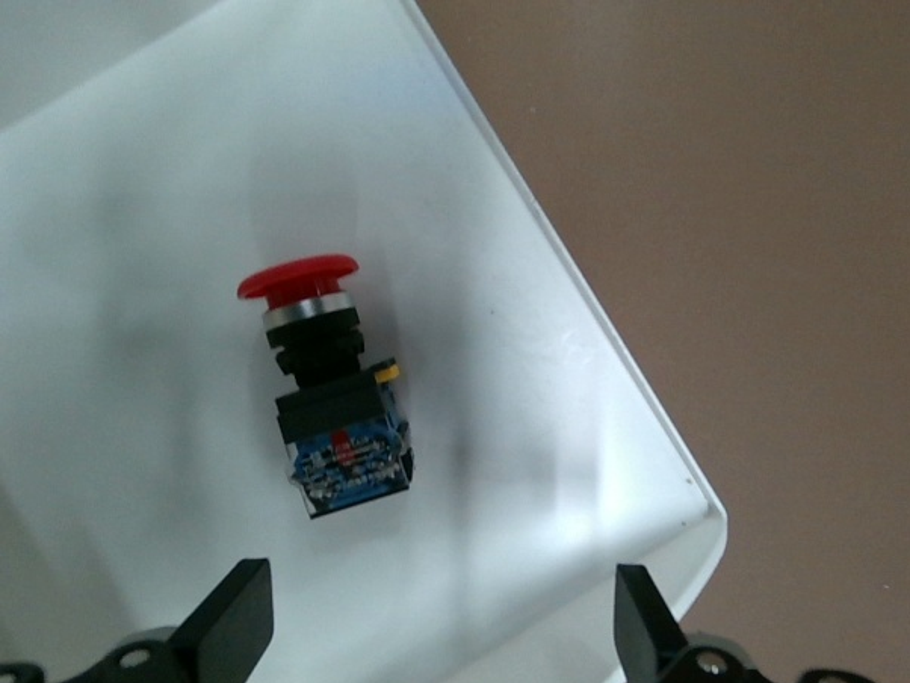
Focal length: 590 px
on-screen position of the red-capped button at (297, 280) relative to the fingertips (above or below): above
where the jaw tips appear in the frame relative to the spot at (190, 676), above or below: above
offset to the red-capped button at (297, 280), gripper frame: 49 mm left; 84 mm up; 31 mm forward
